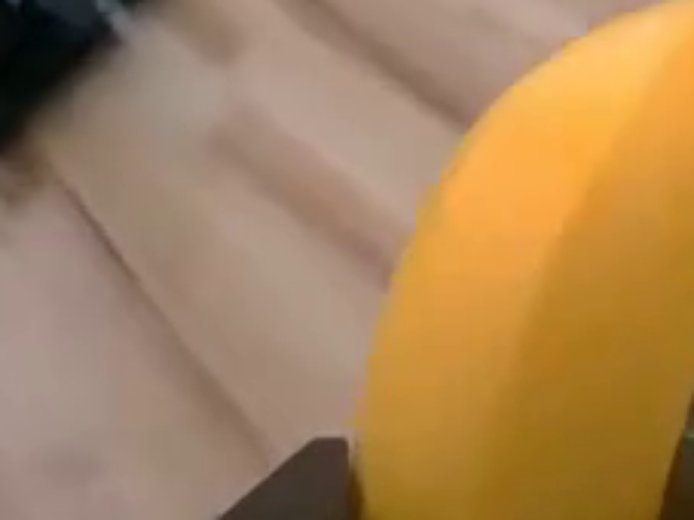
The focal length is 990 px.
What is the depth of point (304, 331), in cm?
38.4
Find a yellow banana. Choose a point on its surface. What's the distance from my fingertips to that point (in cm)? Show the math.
Where the fingertips would meet: pixel (503, 469), depth ≈ 10.9 cm
Yellow banana: pixel (582, 230), depth ≈ 8.1 cm
Forward = object depth − fingertip depth = 8.1 − 10.9 = -2.8 cm
Right of the fingertips ≈ 0.4 cm
Down from the fingertips ≈ -2.4 cm
Total distance = √(forward² + right² + down²) = √((-2.8)² + 0.4² + (-2.4)²) = 3.7 cm
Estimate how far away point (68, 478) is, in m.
0.400
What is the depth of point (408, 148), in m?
0.407
